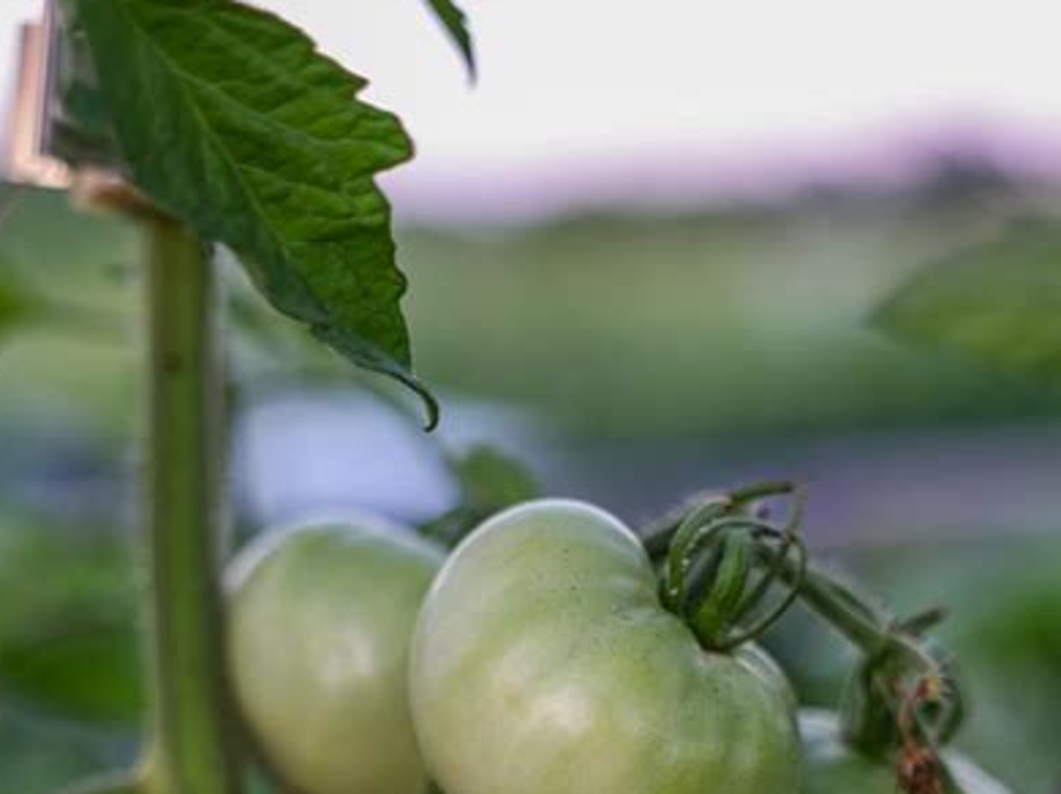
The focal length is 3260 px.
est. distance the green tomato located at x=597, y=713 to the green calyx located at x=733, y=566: 3.4 cm
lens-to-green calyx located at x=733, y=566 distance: 52.4 cm
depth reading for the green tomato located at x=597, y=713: 51.3 cm
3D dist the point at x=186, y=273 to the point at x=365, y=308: 16.0 cm
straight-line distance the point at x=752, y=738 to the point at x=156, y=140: 13.3 cm
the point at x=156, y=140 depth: 48.6 cm
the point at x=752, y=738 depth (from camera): 52.1 cm
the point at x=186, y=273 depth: 63.1 cm
